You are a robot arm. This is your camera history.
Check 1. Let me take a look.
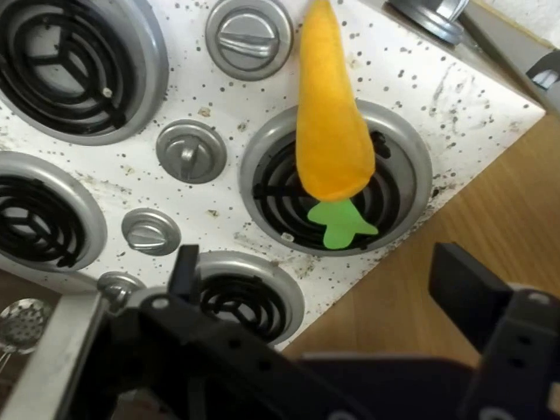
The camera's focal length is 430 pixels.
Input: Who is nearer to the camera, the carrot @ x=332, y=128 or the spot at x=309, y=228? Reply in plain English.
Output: The carrot @ x=332, y=128 is nearer the lens.
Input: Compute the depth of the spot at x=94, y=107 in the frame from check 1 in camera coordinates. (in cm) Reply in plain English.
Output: 27.9 cm from the camera.
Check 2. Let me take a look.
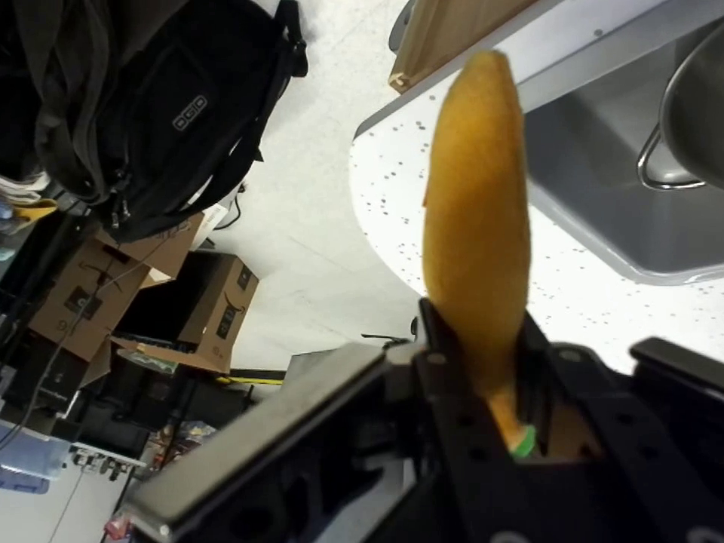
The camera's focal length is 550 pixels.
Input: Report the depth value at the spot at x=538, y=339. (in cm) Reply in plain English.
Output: Somewhere near 13.7 cm.
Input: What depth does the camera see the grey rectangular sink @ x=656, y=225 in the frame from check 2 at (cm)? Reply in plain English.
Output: About 33.7 cm.
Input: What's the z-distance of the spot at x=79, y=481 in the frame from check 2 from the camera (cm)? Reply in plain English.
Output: Maybe 343.3 cm.
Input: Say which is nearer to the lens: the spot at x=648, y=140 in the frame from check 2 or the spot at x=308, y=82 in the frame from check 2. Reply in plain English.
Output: The spot at x=648, y=140 in the frame from check 2 is closest.
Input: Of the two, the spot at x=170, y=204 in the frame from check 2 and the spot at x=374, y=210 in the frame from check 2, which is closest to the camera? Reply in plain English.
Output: Pretty sure it's the spot at x=374, y=210 in the frame from check 2.
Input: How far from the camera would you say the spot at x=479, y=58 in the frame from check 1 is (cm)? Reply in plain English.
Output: Estimated at 27.8 cm.
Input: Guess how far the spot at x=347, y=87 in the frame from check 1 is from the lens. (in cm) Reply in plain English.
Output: About 24.2 cm from the camera.
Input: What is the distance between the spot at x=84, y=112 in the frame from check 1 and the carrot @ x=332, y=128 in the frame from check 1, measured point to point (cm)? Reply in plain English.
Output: Around 16.8 cm, point to point.
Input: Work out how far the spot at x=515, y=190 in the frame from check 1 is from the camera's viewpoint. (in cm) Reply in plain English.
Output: Looks like 26.1 cm.
